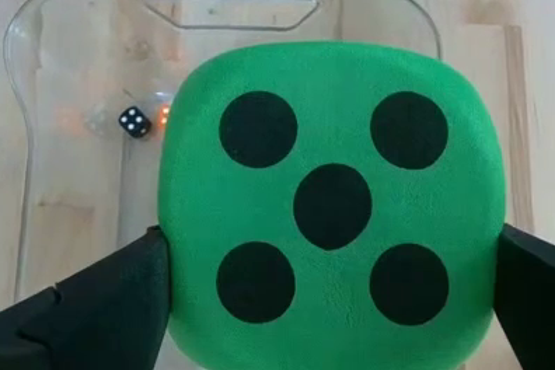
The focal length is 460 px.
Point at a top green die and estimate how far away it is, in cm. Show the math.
Pixel: (332, 210)
Edge pixels: (159, 217), (503, 217)
Size in pixels = 503 - 159 = 344 px
Real size ≈ 7.5 cm
Distance from the camera = focal length * real size / size in pixels = 460 * 7.5 / 344 = 10.0 cm
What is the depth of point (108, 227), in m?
0.27
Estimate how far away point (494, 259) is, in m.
0.10
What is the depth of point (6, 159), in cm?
27.1
